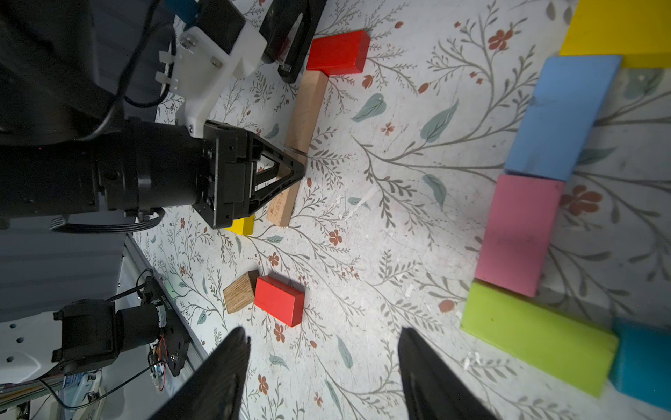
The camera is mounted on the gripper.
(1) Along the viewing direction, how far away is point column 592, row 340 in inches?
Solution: 4.5 inches
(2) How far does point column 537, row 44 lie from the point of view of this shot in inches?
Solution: 5.8 inches
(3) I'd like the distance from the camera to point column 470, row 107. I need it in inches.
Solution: 6.5 inches
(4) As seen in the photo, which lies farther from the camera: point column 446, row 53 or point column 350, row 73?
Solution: point column 350, row 73
